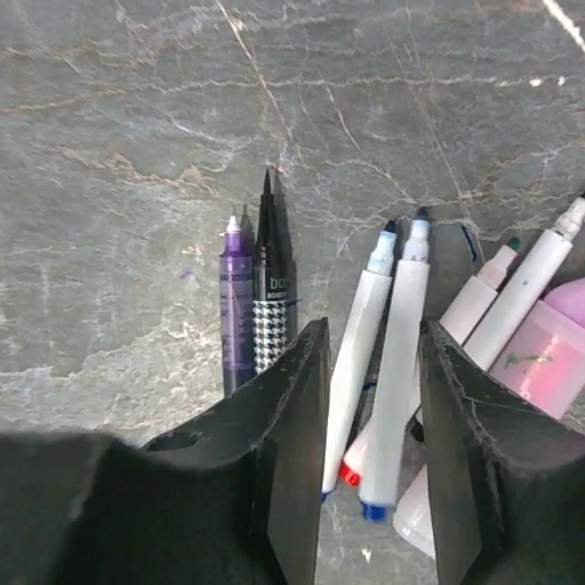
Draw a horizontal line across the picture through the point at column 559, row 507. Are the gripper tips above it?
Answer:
Yes.
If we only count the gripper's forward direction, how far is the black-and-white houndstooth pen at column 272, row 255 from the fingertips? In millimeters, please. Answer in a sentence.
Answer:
Measured along the approach axis, the fingertips are short of the black-and-white houndstooth pen at column 272, row 255 by 28 millimeters.
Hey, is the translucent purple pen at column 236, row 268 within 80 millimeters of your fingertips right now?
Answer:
yes
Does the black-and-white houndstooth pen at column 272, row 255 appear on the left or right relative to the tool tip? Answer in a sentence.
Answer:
The black-and-white houndstooth pen at column 272, row 255 lies to the gripper's left.
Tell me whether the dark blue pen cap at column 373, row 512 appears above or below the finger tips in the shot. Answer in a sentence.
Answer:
In the shot, the dark blue pen cap at column 373, row 512 is below the finger tips.
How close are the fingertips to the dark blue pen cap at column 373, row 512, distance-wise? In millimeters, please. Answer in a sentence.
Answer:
Right now, the dark blue pen cap at column 373, row 512 is 60 millimeters from the gripper tips.
